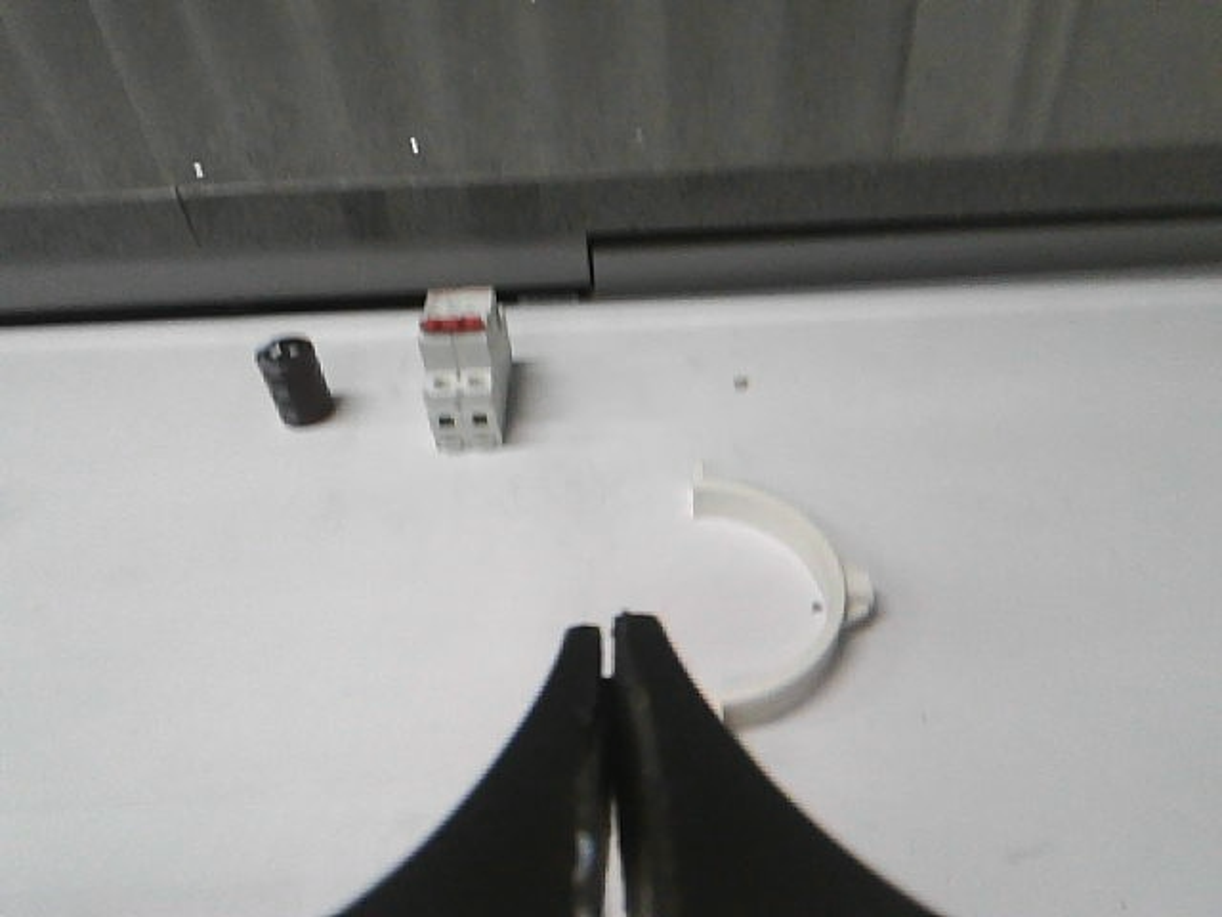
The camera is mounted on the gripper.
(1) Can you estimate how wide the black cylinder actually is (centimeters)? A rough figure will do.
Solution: 3cm
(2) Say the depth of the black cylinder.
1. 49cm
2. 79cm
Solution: 1.
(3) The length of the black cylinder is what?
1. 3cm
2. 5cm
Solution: 2.
